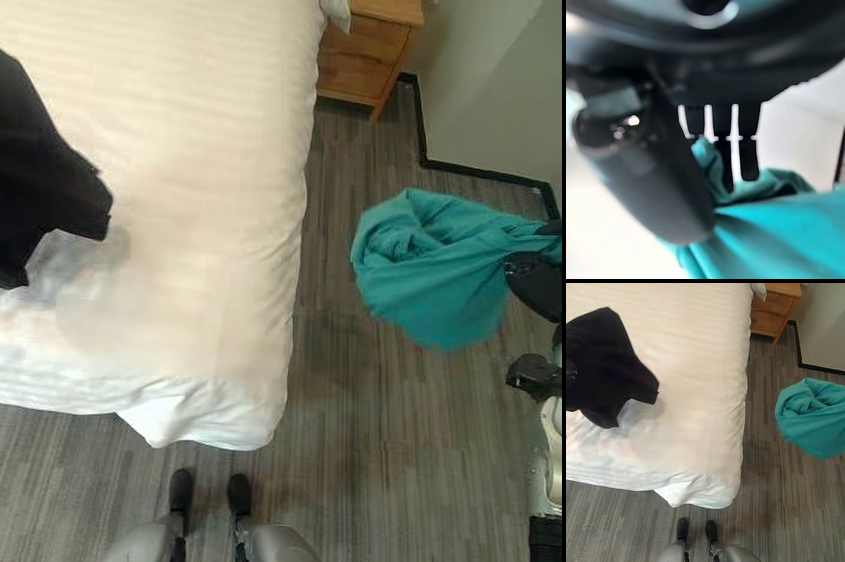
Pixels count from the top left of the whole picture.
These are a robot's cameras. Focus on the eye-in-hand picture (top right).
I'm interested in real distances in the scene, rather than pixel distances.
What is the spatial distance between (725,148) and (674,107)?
7.6 centimetres

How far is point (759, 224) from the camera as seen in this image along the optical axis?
103 millimetres

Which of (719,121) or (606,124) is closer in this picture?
(606,124)

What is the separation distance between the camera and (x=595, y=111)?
0.06 meters

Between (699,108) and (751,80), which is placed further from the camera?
(699,108)

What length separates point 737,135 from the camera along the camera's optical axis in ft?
0.46

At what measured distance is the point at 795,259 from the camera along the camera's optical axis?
10.2cm

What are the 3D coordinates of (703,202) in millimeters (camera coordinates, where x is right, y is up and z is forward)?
(-1, -29, 80)

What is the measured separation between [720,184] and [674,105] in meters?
0.06

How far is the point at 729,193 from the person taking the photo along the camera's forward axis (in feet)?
0.38

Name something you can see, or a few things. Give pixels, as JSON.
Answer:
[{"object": "teal cloth", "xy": [808, 233]}]

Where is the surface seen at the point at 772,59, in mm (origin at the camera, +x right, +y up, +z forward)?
(20, 24, 51)

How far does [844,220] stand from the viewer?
106mm

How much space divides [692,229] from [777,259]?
0.06 m

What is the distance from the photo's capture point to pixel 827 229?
4.09 inches

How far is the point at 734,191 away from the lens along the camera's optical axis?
119mm

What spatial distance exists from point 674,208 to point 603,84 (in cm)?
5.2
